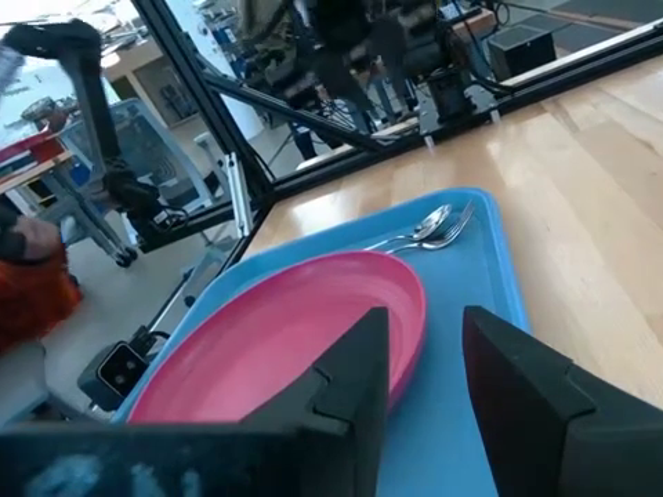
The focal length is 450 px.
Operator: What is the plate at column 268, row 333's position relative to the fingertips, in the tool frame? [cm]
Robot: left: 12.7cm, down: 16.7cm, forward: 27.0cm
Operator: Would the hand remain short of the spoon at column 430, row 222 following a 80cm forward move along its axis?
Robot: no
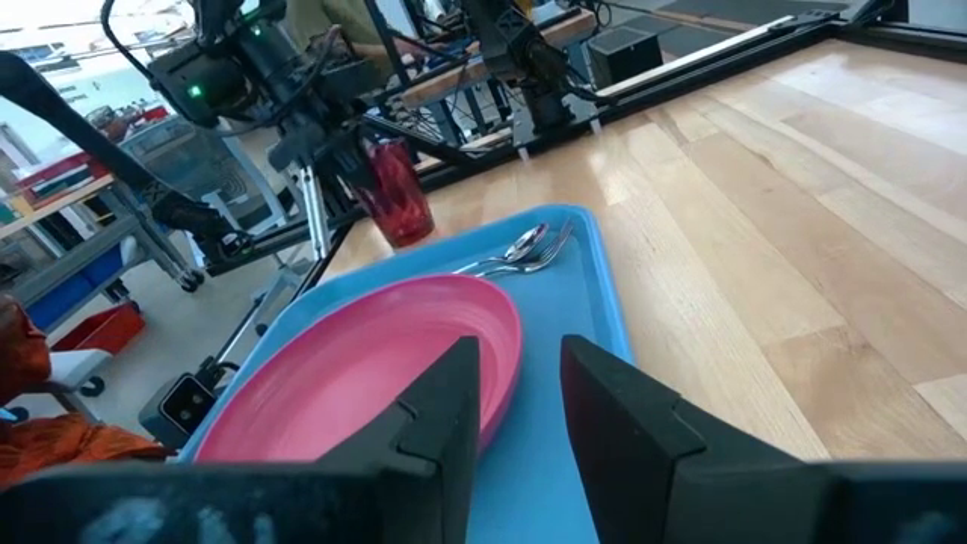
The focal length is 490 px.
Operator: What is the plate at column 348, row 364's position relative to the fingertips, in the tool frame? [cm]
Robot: left: 12.7cm, down: 16.6cm, forward: 26.9cm
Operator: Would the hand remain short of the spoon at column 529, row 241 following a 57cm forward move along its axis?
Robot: no
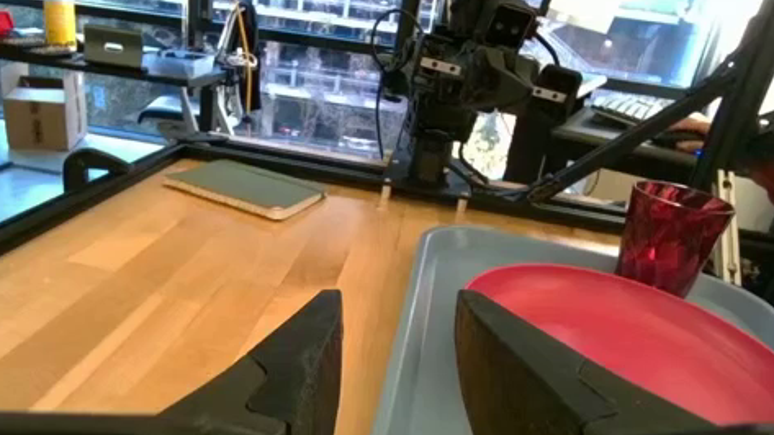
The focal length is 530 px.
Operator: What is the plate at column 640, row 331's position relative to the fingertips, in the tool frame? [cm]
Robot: right: 23.7cm, down: 18.5cm, forward: 29.2cm
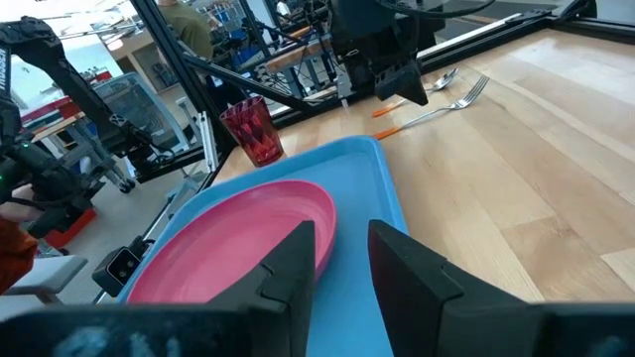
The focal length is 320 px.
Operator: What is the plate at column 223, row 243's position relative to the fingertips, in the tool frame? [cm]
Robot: left: 13.4cm, down: 17.1cm, forward: 26.7cm
